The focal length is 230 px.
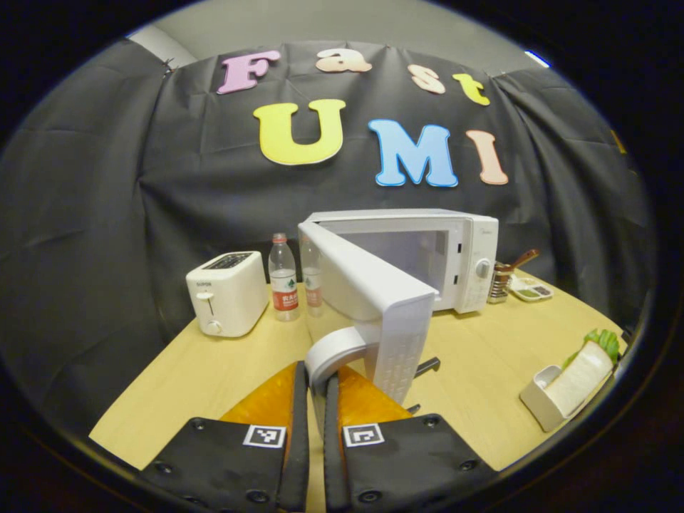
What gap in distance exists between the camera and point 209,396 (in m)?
0.272

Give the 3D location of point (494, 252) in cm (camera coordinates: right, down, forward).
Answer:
(37.0, -1.2, 46.0)

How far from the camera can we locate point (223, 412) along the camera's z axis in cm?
24.4

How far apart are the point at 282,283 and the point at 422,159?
0.747 meters

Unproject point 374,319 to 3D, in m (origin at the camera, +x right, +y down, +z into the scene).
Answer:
(0.017, 0.037, 0.113)

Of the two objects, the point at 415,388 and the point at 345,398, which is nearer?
the point at 345,398

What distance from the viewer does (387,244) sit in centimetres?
59.9

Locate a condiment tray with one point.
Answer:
(531, 288)

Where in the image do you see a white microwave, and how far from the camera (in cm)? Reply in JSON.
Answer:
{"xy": [428, 256], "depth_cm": 58.0}

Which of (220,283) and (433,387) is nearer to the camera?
(433,387)

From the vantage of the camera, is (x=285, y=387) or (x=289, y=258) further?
(x=289, y=258)

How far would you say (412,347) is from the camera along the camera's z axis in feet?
0.390

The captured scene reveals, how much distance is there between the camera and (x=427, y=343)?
0.428 m

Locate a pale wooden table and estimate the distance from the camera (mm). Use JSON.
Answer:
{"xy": [201, 377], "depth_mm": 315}

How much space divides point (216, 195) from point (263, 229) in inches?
8.90

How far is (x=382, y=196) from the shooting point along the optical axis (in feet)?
2.650

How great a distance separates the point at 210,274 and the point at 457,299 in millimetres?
585

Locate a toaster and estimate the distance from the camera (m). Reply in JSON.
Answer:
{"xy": [226, 293], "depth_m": 0.427}

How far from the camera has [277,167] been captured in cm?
71.8

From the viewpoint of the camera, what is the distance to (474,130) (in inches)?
31.77

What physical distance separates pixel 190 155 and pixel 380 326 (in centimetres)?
91.8
